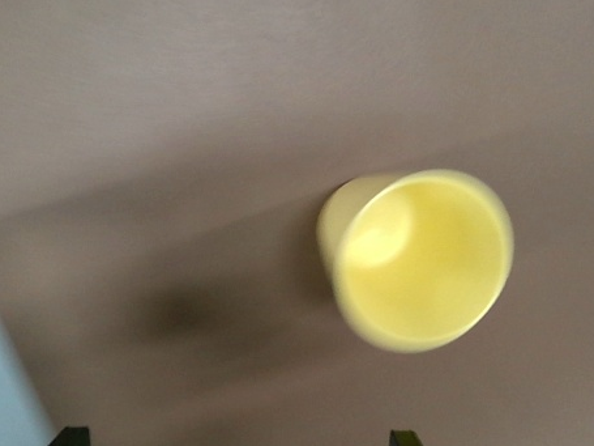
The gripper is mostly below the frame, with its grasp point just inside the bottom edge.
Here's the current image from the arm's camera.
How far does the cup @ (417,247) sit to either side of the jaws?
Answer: 89 millimeters right
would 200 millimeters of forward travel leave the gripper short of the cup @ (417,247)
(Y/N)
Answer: N
